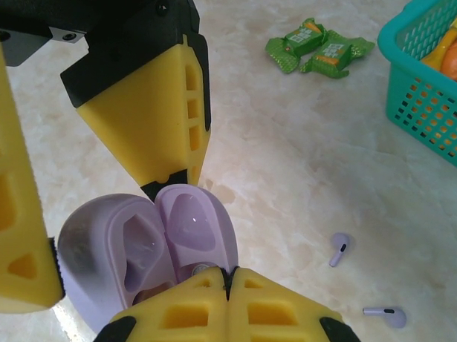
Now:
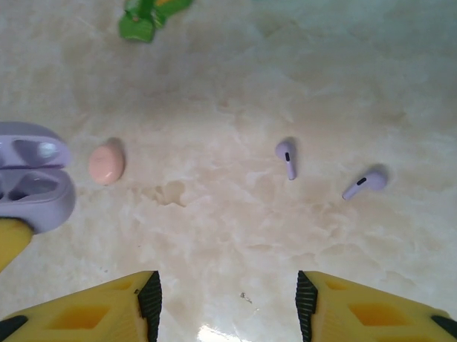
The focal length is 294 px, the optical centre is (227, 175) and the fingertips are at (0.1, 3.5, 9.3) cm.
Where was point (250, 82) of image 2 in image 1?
[344, 170]
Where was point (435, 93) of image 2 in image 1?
out of view
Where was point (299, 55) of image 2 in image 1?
[394, 183]
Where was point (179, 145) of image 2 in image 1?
[254, 165]
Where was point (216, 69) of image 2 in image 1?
[325, 139]
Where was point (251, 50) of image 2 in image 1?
[361, 149]
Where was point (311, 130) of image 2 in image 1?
[369, 243]
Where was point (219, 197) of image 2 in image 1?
[259, 231]
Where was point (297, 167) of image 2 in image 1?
[340, 260]
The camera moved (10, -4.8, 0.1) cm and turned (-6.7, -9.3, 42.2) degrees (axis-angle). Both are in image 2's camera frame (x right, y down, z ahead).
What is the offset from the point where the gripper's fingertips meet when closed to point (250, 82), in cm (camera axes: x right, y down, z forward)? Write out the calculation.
Match in image 1: (344, 170)
Lens distortion: small
With the camera's turn undone = (344, 170) rotated by (6.7, 9.3, -42.2) degrees = (352, 33)
Shift in x = 352 − 250 = 102 px
Pixels from centre = 352 − 227 = 125 px
Depth = (focal length × move right − pixels from centre × move ahead) / shift = (294 × 10 − 125 × 0.1) / 102 = (2940 − 12.5) / 102 = 2927.5 / 102 = 28.7 cm
Right of the camera = (x − centre x) × depth / focal length = (250 − 227) × 28.7 / 294 = 2.2 cm
Down from the camera = (y − centre y) × depth / focal length = (82 − 175) × 28.7 / 294 = -9.1 cm
Offset = (right, down, depth) − fingertips = (2.2, -9.1, 28.7) − (0.1, 3.5, 9.3) = (2.1, -12.6, 19.4) cm
Would the fingertips close on that exact spot? no
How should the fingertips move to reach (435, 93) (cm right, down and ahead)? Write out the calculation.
Match in image 1: out of view, so can't triangulate
Estimated depth ≈ 21.1 cm
Right of the camera ≈ 15.1 cm
Down from the camera ≈ -6.0 cm
Offset = (right, down, depth) − fingertips = (15.1, -6.0, 21.1) − (0.1, 3.5, 9.3) = (15.0, -9.5, 11.8) cm
Would the fingertips close on that exact spot? no
